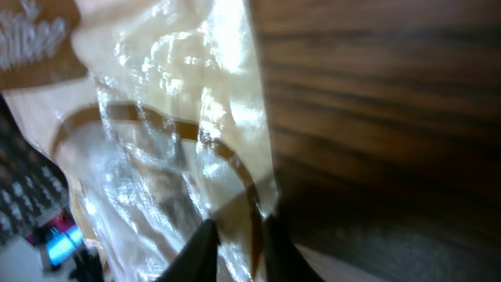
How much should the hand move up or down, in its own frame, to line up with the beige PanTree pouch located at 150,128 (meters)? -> Up 0.032 m.
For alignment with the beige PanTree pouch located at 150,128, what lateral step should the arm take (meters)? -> Left 0.041 m.
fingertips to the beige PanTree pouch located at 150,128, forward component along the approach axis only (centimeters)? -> 2.6 cm.
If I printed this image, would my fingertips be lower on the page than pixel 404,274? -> No.
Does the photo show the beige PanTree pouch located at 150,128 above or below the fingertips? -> Above.
